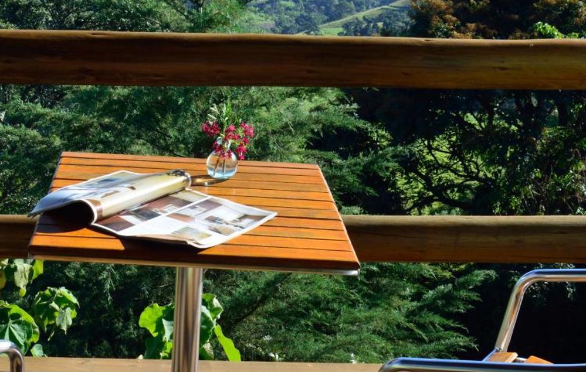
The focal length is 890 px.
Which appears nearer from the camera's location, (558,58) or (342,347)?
(558,58)

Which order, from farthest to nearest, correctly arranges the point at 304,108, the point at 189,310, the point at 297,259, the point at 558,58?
1. the point at 304,108
2. the point at 558,58
3. the point at 189,310
4. the point at 297,259

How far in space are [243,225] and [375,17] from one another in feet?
74.9

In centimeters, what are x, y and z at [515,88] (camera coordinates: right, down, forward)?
(51, -23, 213)

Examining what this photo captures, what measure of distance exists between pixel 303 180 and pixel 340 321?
7823 mm

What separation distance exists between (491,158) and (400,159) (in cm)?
140

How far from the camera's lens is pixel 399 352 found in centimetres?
988

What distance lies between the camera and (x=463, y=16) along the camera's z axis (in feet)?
51.1

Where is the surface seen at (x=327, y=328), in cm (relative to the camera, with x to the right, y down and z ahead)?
(36, 157, 995)

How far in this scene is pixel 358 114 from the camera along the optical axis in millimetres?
14570

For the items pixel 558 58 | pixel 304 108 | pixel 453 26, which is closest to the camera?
pixel 558 58

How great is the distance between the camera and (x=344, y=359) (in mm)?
8742

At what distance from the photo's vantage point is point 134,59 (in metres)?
2.08

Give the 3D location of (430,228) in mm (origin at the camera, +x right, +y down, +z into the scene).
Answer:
(339, 106, 2270)

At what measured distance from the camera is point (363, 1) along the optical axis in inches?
1090

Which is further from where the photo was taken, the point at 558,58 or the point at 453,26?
the point at 453,26

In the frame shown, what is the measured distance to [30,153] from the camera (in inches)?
468

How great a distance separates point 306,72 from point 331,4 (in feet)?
77.5

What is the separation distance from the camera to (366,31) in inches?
814

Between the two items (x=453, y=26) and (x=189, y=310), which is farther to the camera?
(x=453, y=26)

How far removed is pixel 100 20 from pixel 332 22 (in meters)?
11.8

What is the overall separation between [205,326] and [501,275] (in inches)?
431

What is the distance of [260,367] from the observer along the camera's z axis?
2.40m
